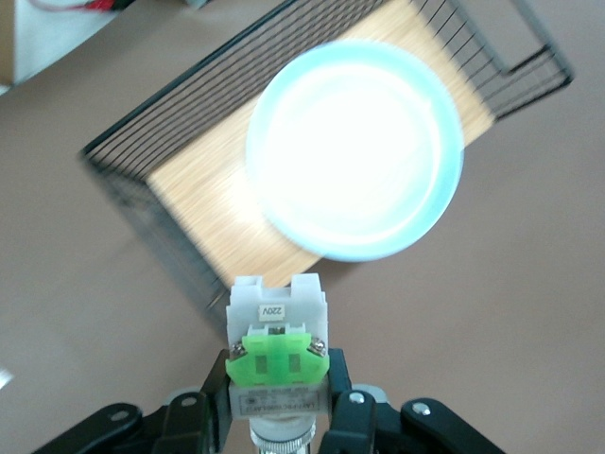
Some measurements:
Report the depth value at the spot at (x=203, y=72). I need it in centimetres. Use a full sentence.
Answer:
From the lens, the spot at (x=203, y=72) is about 23.9 centimetres away.
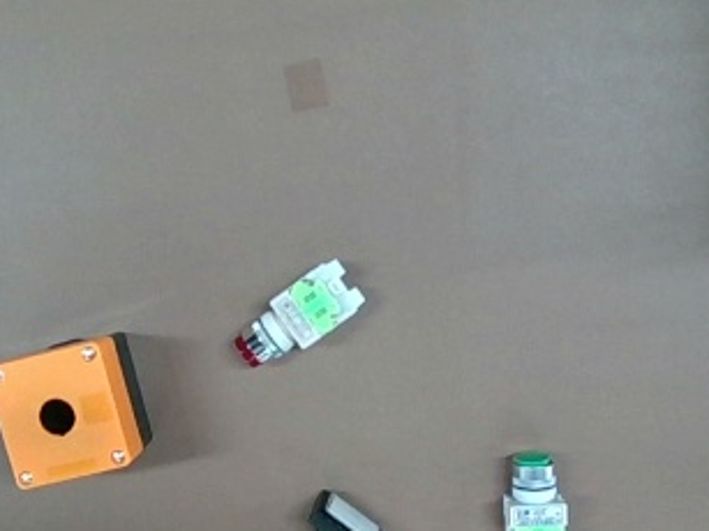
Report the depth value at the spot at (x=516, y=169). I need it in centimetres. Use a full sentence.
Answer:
From the lens, the spot at (x=516, y=169) is about 57.3 centimetres away.
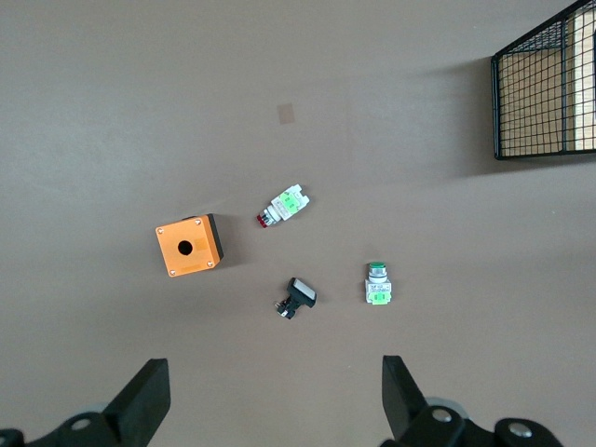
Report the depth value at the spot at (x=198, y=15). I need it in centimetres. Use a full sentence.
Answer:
From the lens, the spot at (x=198, y=15) is about 53.2 centimetres away.
